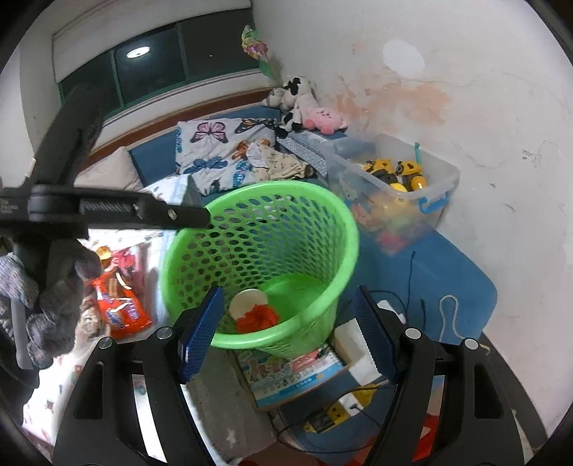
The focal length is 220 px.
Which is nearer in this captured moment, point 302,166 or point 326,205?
point 326,205

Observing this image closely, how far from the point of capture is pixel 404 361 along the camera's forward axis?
2.40 inches

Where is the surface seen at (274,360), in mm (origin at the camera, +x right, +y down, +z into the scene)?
(-28, 265, 398)

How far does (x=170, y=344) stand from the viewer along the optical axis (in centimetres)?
6.7

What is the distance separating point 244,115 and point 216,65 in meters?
0.97

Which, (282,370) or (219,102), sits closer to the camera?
(282,370)

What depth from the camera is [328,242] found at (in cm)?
35.2

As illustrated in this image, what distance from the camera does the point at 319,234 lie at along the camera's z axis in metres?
0.37

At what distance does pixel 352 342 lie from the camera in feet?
1.49

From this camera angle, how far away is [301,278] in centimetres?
48.8

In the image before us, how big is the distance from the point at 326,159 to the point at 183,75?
1.75m

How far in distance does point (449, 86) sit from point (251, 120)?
1051mm

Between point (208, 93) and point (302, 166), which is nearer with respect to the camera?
point (302, 166)

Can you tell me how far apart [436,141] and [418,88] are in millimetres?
196

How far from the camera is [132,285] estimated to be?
0.814 feet

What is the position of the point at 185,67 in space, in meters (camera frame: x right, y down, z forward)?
(-0.937, -1.488, 1.440)

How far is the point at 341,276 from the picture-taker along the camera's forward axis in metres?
0.21

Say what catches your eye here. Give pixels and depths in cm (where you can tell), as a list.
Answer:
- orange snack wrapper (120, 310): 21.5 cm
- white cup (247, 301): 39.4 cm
- red mesh trash (257, 319)
